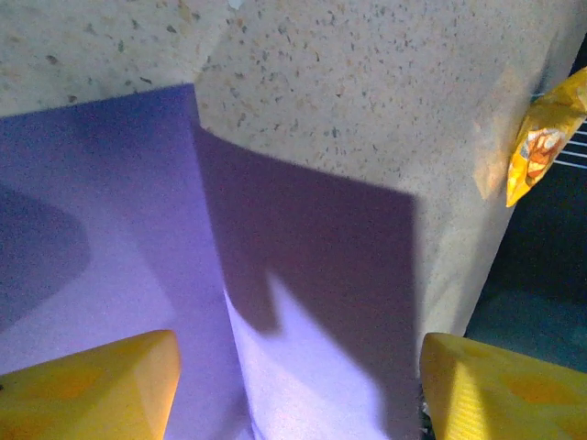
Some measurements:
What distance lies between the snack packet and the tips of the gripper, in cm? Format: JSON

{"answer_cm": 43.3}

